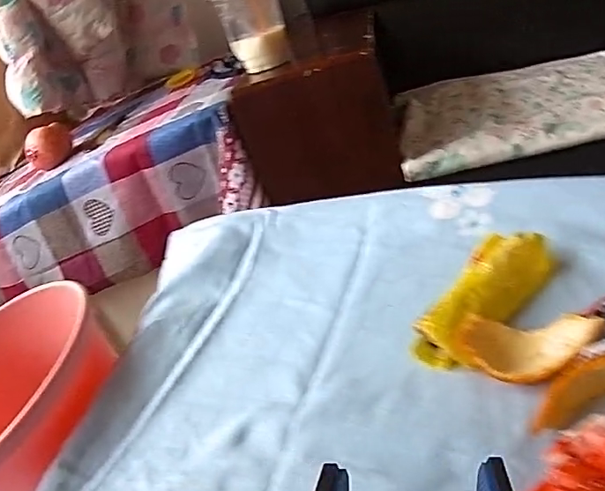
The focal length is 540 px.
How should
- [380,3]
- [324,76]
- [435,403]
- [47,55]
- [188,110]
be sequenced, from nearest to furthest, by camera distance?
[435,403]
[324,76]
[188,110]
[47,55]
[380,3]

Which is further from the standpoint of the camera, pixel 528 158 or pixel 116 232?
pixel 116 232

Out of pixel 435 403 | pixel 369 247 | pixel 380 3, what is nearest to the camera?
pixel 435 403

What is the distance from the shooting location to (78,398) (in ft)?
1.048

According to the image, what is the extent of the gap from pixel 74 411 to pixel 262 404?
0.131 metres

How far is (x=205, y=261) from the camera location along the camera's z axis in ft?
1.332

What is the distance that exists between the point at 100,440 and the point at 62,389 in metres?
0.041

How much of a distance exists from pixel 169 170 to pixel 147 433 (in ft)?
1.632

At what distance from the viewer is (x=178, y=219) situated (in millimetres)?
779

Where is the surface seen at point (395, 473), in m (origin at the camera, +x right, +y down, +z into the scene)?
(0.038, 0.097, 0.215)

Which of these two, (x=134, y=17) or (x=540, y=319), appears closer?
(x=540, y=319)

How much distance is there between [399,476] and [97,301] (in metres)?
0.781

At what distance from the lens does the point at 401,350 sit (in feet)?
0.909

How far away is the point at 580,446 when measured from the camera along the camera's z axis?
15.4 cm

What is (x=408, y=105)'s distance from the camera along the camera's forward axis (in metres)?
0.765

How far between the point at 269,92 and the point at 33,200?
400mm

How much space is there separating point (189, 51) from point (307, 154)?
60.2 cm

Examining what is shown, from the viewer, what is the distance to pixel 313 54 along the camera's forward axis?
2.273 feet

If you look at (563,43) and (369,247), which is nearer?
(369,247)

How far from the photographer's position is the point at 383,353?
0.921ft

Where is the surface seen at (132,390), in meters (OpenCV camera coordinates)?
(-0.110, 0.087, 0.325)

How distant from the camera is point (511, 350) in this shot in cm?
23.6

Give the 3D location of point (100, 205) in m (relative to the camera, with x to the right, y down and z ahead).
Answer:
(-0.298, -0.066, 0.760)
